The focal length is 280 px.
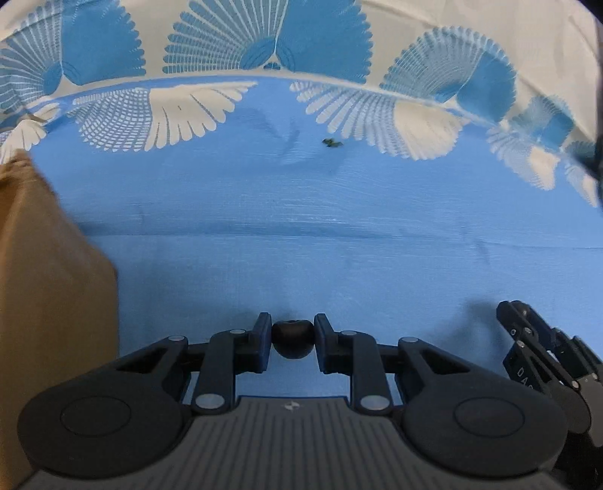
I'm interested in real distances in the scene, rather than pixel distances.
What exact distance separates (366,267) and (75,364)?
0.707 ft

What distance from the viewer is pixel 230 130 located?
0.262m

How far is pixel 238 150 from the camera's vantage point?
0.254m

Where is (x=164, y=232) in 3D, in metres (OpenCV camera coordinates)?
(-0.106, -0.016, 0.212)

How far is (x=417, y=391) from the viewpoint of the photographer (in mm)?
66

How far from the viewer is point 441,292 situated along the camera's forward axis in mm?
220

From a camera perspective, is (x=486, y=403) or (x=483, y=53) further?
(x=483, y=53)

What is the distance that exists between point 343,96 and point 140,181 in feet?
0.840

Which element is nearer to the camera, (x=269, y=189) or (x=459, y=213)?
(x=269, y=189)

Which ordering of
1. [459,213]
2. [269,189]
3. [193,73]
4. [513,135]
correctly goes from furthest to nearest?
[513,135] → [193,73] → [459,213] → [269,189]

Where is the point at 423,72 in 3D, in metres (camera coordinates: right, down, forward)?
(0.190, -0.265, 0.318)

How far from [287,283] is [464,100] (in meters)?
0.422

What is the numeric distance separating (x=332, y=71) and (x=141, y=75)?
25.5 centimetres

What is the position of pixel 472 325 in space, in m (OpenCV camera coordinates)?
(0.160, 0.066, 0.209)

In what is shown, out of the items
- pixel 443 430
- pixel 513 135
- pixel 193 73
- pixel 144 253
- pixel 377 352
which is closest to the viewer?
pixel 443 430

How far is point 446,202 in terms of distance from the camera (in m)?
0.267

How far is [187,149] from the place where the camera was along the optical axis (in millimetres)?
250

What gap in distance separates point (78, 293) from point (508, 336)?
0.352m

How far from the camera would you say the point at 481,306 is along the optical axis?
219mm

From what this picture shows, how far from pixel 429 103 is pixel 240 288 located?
0.387 m

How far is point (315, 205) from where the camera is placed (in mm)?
239

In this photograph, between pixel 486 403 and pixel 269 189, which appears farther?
pixel 269 189

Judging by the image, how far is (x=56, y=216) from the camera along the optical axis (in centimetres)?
10.8
